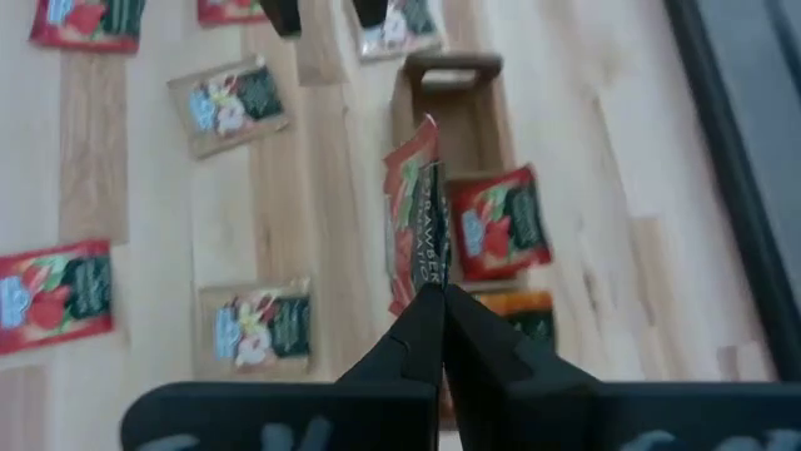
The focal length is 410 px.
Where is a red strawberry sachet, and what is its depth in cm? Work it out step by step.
Position in the image: (54, 279)
Edges: (45, 250), (62, 341)
Size in pixels = √((62 − 45)² + (341 − 250)²) = 93 px
True size ≈ 6.4 cm
Distance from the camera = focal length × true size / size in pixels = 410 × 6.4 / 93 = 28.2 cm
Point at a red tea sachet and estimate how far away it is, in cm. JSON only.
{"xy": [93, 25], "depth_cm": 31.7}
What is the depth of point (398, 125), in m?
0.303
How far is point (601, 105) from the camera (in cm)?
36.4
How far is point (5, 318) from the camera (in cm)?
26.7
